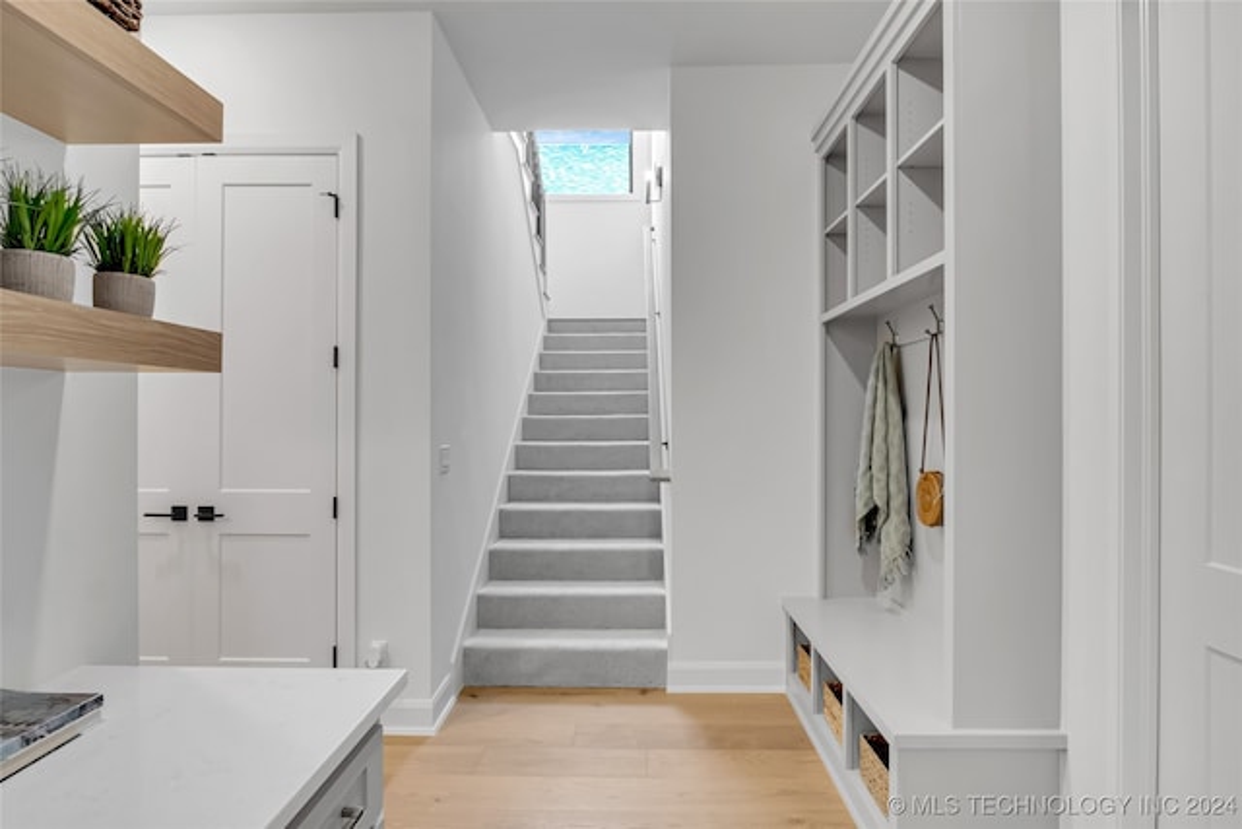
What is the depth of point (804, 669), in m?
3.18
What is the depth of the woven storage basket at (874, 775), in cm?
225.8
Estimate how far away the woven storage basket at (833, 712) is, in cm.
273.2
